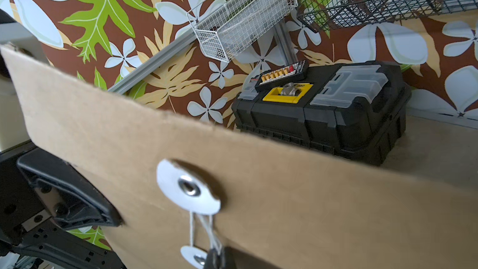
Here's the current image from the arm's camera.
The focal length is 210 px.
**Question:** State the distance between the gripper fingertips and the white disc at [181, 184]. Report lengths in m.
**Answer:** Around 0.04 metres.

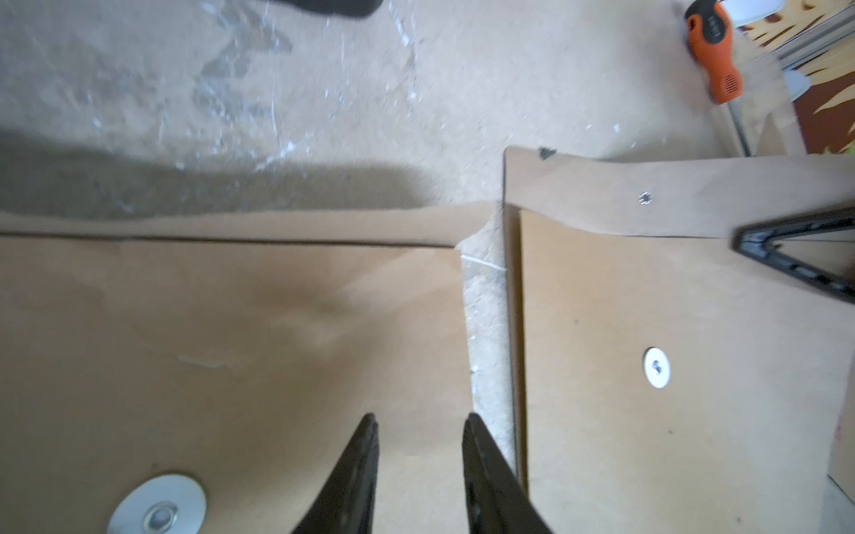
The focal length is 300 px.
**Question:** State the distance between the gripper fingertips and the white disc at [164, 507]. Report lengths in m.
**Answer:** Around 0.09 metres.

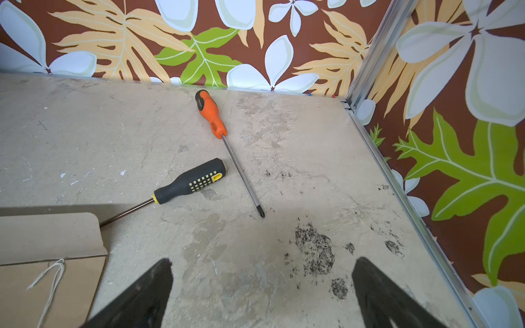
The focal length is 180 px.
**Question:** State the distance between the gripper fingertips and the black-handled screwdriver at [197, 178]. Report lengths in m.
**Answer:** Around 0.17 metres.

